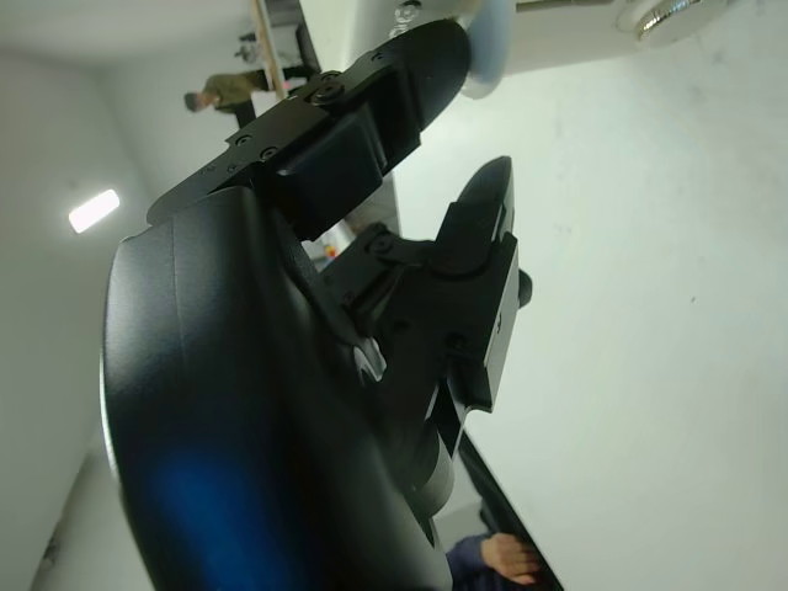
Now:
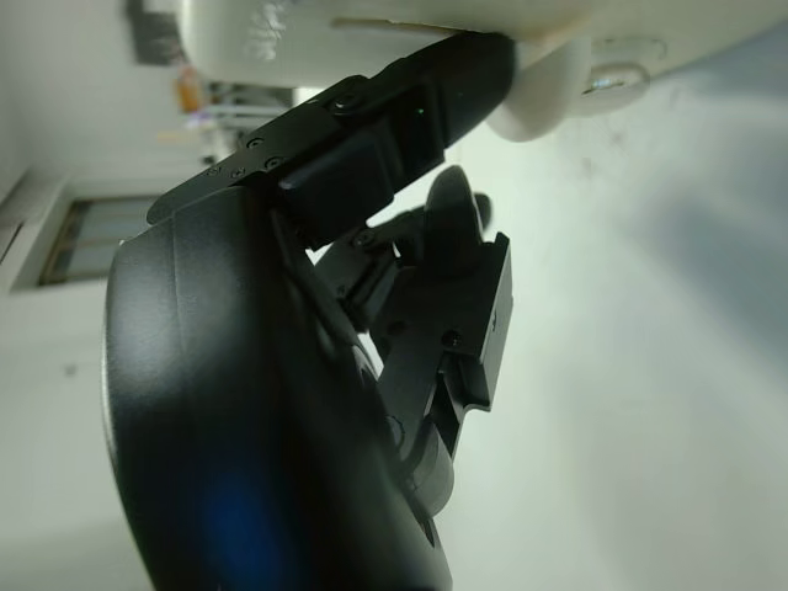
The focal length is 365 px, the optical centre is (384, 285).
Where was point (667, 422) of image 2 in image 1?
out of view
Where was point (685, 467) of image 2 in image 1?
out of view
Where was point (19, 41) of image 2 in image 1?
[207, 126]
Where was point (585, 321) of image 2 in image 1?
[782, 188]
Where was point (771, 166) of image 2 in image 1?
out of view
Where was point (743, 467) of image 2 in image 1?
out of view
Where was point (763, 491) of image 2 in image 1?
out of view
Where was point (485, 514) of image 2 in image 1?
[686, 452]
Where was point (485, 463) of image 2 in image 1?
[681, 392]
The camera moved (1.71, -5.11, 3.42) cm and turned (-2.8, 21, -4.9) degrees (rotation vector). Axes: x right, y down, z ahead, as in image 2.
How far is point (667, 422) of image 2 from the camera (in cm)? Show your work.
Same point in image 1: out of view, so can't triangulate
Estimated depth ≈ 13.3 cm
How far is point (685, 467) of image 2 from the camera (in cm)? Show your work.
Same point in image 1: out of view, so can't triangulate
Estimated depth ≈ 13.1 cm
